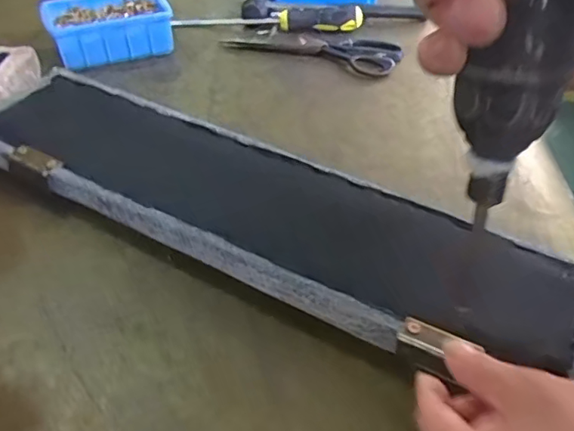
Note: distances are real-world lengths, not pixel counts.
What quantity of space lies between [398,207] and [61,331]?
0.864ft

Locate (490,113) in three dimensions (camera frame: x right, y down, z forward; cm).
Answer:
(8.3, -4.2, 21.6)

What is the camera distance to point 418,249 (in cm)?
38.6

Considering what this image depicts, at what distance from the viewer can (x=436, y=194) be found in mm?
489

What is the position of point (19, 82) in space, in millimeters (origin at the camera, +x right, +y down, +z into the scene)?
(-270, -133, 558)

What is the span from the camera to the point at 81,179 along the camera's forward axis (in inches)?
17.35

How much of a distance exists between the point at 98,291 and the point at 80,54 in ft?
1.113

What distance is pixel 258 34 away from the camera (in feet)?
2.371

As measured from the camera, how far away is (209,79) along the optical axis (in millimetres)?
621

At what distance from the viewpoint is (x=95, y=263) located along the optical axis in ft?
1.391

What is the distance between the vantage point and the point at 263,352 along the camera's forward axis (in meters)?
0.367

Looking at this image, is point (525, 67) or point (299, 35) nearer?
point (525, 67)

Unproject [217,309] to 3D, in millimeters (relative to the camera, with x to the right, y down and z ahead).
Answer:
(-51, 69, 394)

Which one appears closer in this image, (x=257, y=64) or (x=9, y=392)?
(x=9, y=392)

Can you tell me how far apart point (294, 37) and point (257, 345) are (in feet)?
1.511

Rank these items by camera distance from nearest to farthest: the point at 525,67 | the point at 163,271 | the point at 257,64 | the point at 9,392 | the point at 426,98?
the point at 525,67
the point at 9,392
the point at 163,271
the point at 426,98
the point at 257,64

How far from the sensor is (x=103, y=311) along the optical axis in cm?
39.0

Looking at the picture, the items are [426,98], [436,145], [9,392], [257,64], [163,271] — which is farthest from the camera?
[257,64]

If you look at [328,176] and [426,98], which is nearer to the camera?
[328,176]

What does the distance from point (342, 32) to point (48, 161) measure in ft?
1.387

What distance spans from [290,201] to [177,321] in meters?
0.127

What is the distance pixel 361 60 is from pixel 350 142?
0.159 meters

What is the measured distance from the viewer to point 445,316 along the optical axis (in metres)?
0.343
